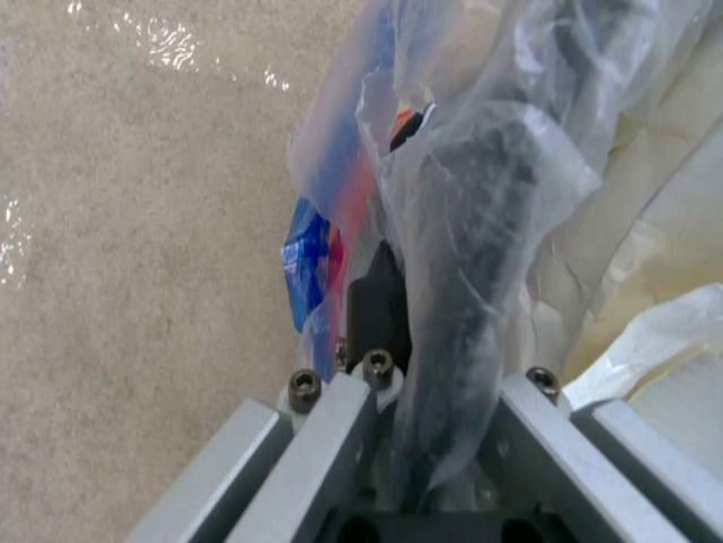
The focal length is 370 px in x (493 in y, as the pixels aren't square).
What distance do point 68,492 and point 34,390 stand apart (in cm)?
8.0

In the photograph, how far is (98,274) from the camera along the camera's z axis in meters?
0.37

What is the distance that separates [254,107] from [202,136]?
0.210ft

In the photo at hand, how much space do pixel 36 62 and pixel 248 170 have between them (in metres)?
0.23

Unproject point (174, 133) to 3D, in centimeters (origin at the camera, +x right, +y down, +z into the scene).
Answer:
(-20.5, -11.3, 40.3)

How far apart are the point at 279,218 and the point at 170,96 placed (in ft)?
0.51

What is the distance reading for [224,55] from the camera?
42.4 centimetres

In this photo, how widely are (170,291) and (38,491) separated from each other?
0.577 feet

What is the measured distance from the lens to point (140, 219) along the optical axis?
1.263 feet

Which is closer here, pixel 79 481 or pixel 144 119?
pixel 79 481

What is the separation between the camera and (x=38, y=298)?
357 millimetres

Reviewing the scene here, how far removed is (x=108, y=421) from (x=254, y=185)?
230 millimetres

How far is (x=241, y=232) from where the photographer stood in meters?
0.41

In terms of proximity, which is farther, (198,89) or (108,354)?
(198,89)

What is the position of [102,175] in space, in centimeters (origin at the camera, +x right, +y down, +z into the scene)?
(-27.1, -7.5, 38.2)

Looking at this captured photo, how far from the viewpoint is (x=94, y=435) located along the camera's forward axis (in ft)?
1.16

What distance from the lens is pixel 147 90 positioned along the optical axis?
1.318ft

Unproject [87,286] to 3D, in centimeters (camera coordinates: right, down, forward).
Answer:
(-27.5, 1.2, 36.7)

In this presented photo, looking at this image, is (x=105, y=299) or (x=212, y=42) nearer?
(x=105, y=299)

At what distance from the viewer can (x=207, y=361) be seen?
38.3 centimetres

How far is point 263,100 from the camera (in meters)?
0.43
